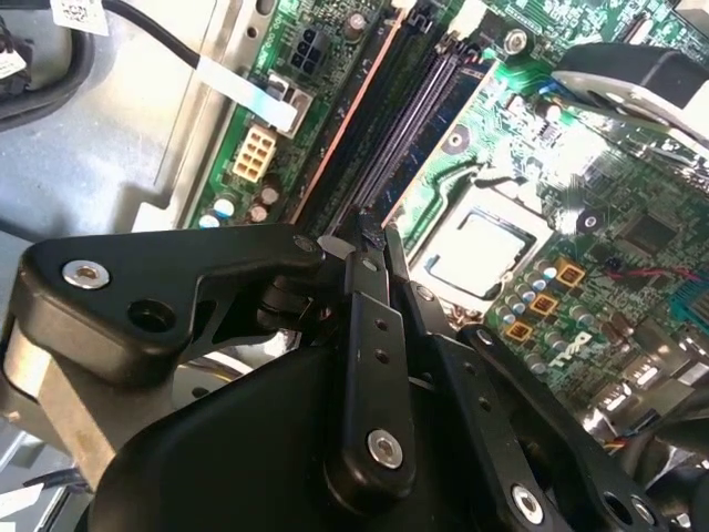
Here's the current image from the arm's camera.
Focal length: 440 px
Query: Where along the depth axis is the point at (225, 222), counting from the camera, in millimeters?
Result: 181 millimeters.
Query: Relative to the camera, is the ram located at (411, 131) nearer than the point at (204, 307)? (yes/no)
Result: No.
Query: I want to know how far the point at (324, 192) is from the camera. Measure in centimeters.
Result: 17.4 centimeters.
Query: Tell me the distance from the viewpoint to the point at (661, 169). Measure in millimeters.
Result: 183 millimeters.
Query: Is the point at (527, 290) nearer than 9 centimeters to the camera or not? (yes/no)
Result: No.
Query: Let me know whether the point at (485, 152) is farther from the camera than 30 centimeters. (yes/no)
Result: No.
